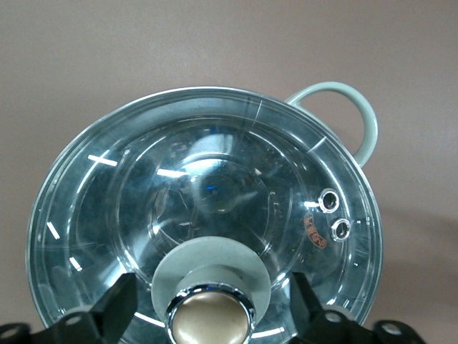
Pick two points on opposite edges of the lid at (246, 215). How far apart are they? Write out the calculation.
Actual span ≈ 22.8 cm
Endpoints: (31, 215), (378, 215)
Span in pixels = 378 − 31 = 347 px
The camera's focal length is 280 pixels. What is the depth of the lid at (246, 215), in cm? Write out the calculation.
Depth = focal length × actual span / span in pixels = 280 × 22.8 / 347 = 18.4 cm
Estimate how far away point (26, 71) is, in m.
0.275
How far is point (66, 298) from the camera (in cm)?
20.0
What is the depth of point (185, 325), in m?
0.137
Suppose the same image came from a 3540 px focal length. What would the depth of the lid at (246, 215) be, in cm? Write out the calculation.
Depth = focal length × actual span / span in pixels = 3540 × 22.8 / 347 = 232.6 cm
